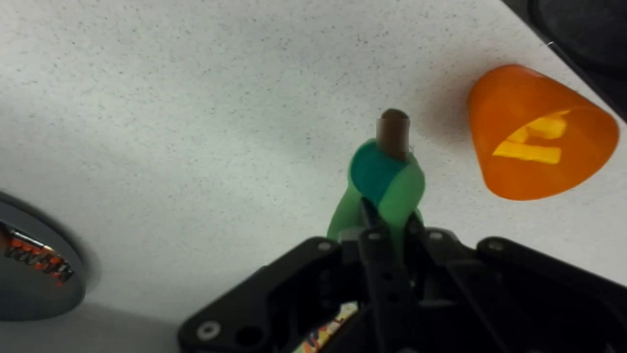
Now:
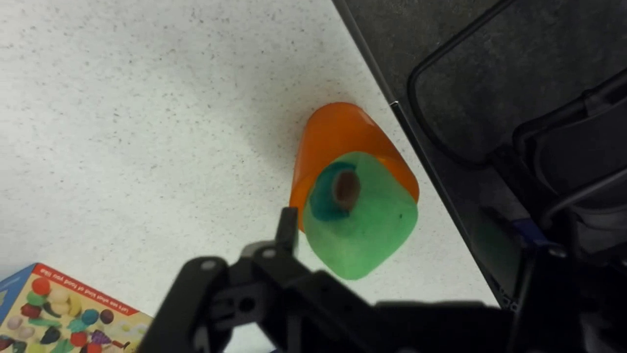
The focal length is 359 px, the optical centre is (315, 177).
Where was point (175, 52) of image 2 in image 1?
[347, 74]
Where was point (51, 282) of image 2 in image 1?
hidden
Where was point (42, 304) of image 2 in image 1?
hidden
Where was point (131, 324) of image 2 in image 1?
hidden
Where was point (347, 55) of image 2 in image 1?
[502, 21]
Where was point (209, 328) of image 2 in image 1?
on the gripper
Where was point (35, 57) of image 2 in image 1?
[249, 112]
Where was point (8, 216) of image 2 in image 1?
[242, 233]
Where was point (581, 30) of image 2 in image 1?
out of view
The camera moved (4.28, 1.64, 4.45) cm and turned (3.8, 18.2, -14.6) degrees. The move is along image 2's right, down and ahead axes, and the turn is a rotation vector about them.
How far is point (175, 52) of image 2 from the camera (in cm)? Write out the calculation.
Same point in image 1: (347, 74)
Lens distortion: small
Corrected for the turn = (347, 74) rotated by (-3.8, -18.2, 14.6) degrees = (255, 95)
Shift in x = 255 - 175 = 80 px
Pixels from centre = 255 - 315 = -60 px
Depth = (focal length × move right - pixels from centre × move ahead) / shift = (359 × 4.28 - (-60) × 4.45) / 80 = (1536.52 - (-267)) / 80 = 1803.52 / 80 = 22.5 cm
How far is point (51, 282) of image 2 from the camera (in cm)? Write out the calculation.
Same point in image 1: hidden, so can't triangulate
Depth by eye ≈ 35.7 cm
